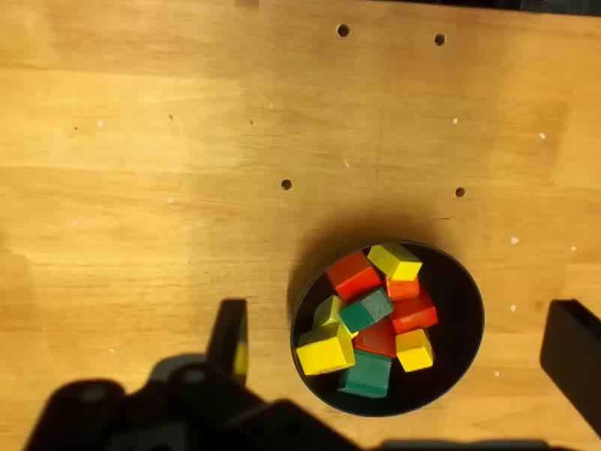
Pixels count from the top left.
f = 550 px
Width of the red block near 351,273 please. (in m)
about 0.039 m
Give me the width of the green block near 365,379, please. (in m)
about 0.041 m
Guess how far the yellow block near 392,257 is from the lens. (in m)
about 0.486 m
